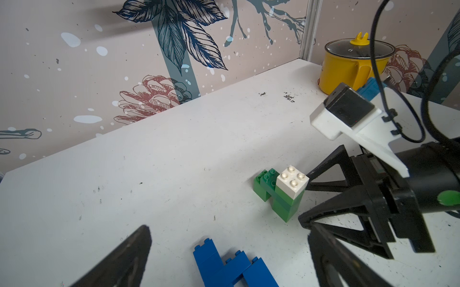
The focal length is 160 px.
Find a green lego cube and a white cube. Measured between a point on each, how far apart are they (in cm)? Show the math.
Green lego cube: pixel (257, 188), depth ≈ 30.8 cm
White cube: pixel (291, 179), depth ≈ 22.9 cm
Offset across the image ≈ 4.8 cm
Depth offset = 30.8 - 22.9 = 7.9 cm
Total distance = sqrt(offset across the image^2 + depth offset^2) = sqrt(4.8^2 + 7.9^2) = 9.2 cm
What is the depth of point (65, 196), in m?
0.365
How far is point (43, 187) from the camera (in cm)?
39.0
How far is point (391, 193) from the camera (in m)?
0.140
